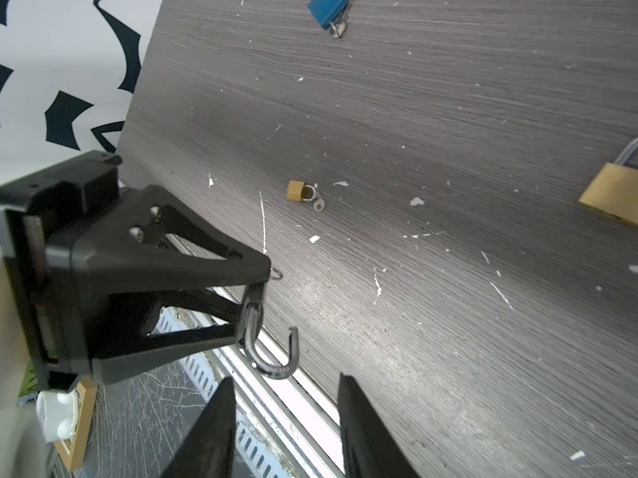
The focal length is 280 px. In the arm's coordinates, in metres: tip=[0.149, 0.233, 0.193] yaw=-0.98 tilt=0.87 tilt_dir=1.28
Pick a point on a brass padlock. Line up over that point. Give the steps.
Brass padlock: at (623, 182)
Spot straight below the gripper: (416, 322)
Error right in the image ≈ 0.125 m
Error up in the image ≈ 0.088 m
Image right, in the arm's axes = (cos(yaw), sin(yaw)) = (cos(-0.98), sin(-0.98)) = (0.557, -0.830)
Image up, in the arm's axes = (-sin(yaw), cos(yaw)) = (0.830, 0.557)
Move = error right * image right + error up * image up = 0.125 * (0.557, -0.830) + 0.088 * (0.830, 0.557) = (0.143, -0.055) m
New position = tip + move = (0.149, 0.233) + (0.143, -0.055) = (0.292, 0.178) m
Distance to move = sqrt(0.143^2 + (-0.055)^2) = 0.153 m
Lined up already (within 0.02 m)? 0.153 >= 0.02, so no
